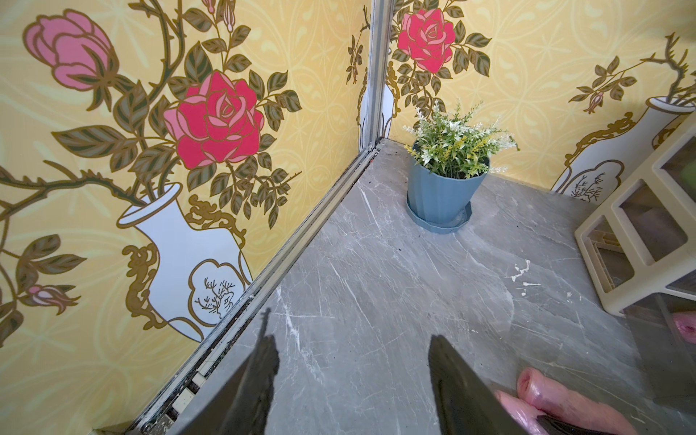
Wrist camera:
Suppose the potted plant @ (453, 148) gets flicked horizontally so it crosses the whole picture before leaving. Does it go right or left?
Left.
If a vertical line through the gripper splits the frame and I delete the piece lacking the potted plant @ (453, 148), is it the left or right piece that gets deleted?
Left.
